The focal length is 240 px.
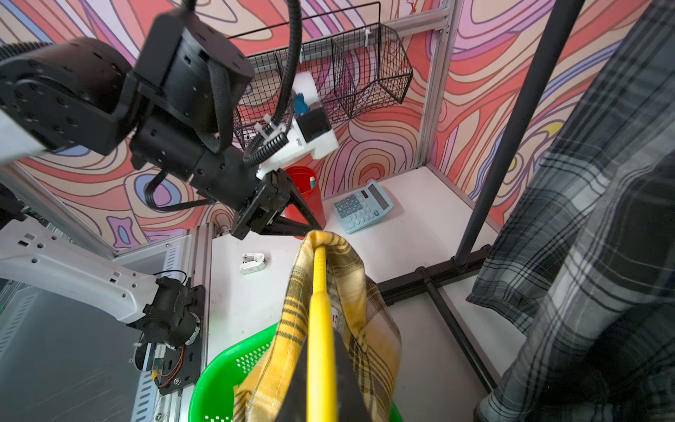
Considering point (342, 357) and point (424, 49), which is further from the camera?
point (424, 49)

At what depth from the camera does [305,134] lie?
0.814ft

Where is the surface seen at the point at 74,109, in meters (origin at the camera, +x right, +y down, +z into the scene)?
(-0.188, -0.071, 0.176)

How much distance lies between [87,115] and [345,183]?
0.677 meters

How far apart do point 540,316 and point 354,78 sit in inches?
22.11

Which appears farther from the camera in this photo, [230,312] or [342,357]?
[230,312]

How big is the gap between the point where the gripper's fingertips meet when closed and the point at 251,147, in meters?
0.188

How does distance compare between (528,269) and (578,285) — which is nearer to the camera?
(578,285)

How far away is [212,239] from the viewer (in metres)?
0.691

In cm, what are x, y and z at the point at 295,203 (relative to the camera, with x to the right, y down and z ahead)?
(-3.7, -0.8, 28.5)

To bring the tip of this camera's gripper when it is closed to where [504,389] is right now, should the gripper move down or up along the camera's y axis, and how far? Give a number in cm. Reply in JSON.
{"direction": "down", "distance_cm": 11.8}

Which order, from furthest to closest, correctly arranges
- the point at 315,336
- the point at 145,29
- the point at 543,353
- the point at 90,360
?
the point at 90,360, the point at 145,29, the point at 543,353, the point at 315,336

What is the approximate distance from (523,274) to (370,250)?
0.973 ft

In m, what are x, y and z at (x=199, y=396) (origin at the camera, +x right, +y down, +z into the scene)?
(-0.185, 0.252, 0.344)

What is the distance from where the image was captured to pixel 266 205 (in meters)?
0.245

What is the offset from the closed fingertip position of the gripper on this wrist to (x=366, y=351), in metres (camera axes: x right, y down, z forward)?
(0.020, 0.030, 0.051)

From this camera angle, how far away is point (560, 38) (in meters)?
0.230

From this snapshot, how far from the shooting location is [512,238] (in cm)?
35.3

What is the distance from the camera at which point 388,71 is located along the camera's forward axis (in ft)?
1.949

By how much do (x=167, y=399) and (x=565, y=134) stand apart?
2.286 ft

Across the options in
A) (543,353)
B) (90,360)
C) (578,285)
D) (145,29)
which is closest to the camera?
(578,285)

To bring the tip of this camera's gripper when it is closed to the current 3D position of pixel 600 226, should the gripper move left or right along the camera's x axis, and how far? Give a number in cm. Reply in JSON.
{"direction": "right", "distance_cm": 18.1}

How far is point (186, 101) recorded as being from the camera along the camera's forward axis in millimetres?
193

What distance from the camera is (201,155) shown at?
230 millimetres

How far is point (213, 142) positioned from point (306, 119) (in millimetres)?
93

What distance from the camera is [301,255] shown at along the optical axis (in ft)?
0.425

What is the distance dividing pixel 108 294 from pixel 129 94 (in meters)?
0.322
